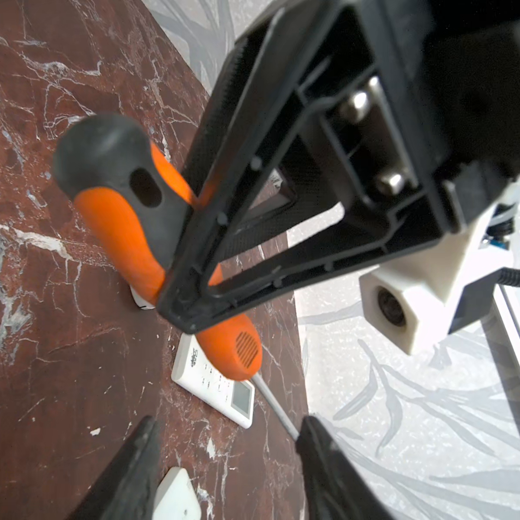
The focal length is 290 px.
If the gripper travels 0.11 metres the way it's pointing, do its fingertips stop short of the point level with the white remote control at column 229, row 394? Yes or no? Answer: yes
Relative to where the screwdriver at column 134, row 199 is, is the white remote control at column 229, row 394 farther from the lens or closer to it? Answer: farther
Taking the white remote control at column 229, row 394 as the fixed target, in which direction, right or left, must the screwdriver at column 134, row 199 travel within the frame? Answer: right
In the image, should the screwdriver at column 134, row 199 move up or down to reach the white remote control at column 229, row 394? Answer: down
